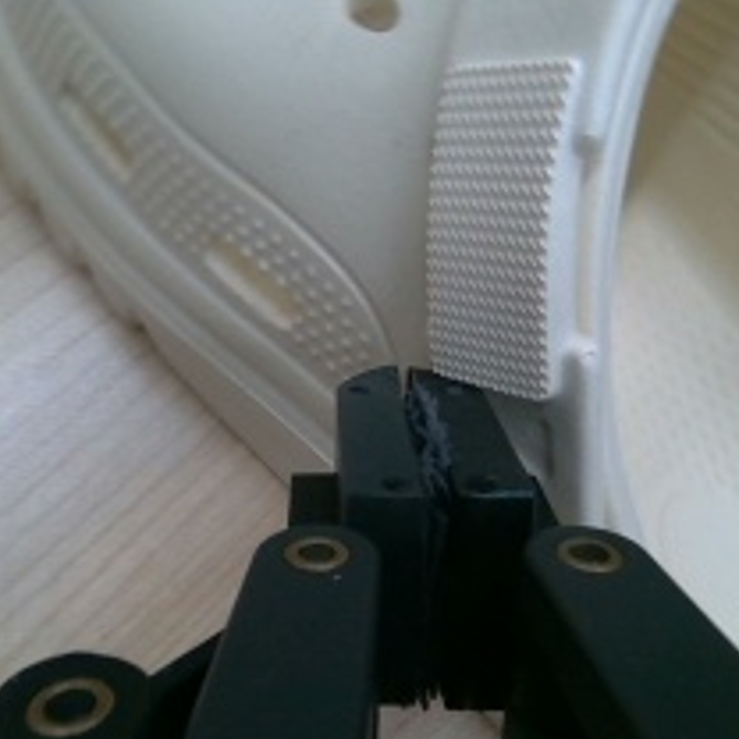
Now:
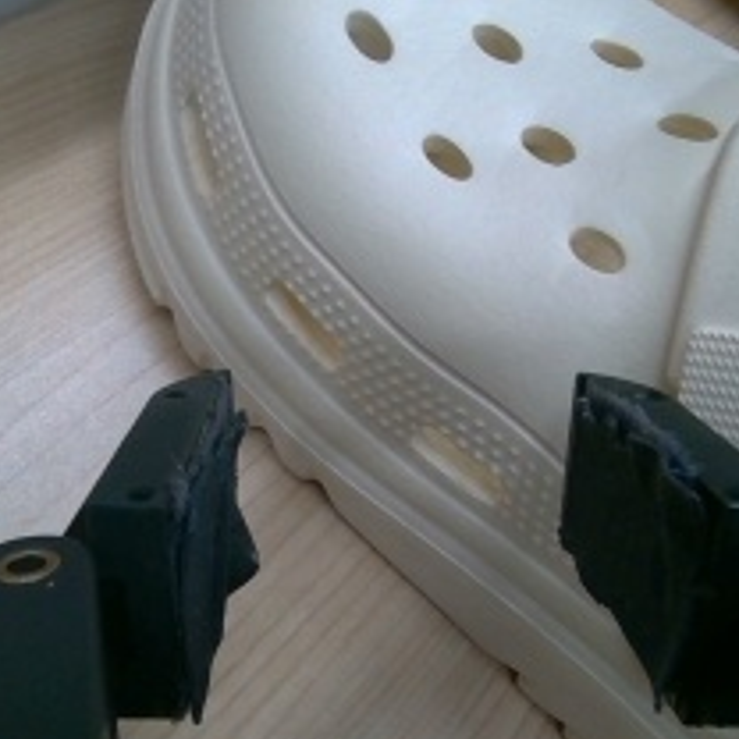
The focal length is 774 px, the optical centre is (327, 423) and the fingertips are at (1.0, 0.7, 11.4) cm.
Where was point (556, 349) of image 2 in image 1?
[324, 125]
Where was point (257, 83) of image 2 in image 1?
out of view
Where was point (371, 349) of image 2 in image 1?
[152, 146]
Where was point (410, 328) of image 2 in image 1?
[182, 113]
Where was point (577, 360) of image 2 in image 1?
[345, 137]
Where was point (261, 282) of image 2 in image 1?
[54, 82]
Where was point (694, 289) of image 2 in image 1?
[457, 32]
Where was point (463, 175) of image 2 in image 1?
out of view
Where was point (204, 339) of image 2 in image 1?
[20, 162]
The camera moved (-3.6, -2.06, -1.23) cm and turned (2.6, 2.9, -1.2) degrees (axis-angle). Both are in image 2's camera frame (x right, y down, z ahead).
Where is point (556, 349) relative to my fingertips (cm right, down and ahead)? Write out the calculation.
In image 1: (324, 125)
Lens distortion: small
Without the rotation = (324, 125) rotated by (-2.6, -2.9, 1.2) degrees = (291, 164)
Disparity in x = 291 − 556 = -265 px
Pixels from centre = 291 − 327 = -36 px
Depth = (focal length × move right − pixels from centre × move ahead) / disparity = (774 × (-3.6) − (-36) × (-1.23)) / (-265) = (-2786.4 − 44.28) / (-265) = -2830.68 / (-265) = 10.7 cm
Right of the camera = (x − centre x) × depth / focal length = (556 − 327) × 10.7 / 774 = 3.2 cm
Down from the camera = (y − centre y) × depth / focal length = (349 − 423) × 10.7 / 774 = -1.0 cm
From the fingertips = (right, down, depth) − fingertips = (3.2, -1.0, 10.7) − (1.0, 0.7, 11.4) = (2.2, -1.7, -0.7) cm
Would closing now pinch that exact spot? no
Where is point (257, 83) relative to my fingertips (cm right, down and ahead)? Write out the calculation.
In image 1: out of view, so can't triangulate
Depth ≈ 12.6 cm
Right of the camera = (x − centre x) × depth / focal length = (257 − 327) × 12.6 / 774 = -1.1 cm
Down from the camera = (y − centre y) × depth / focal length = (83 − 423) × 12.6 / 774 = -5.5 cm
From the fingertips = (right, down, depth) − fingertips = (-1.1, -5.5, 12.6) − (1.0, 0.7, 11.4) = (-2.1, -6.2, 1.2) cm
Would closing now pinch that exact spot? no
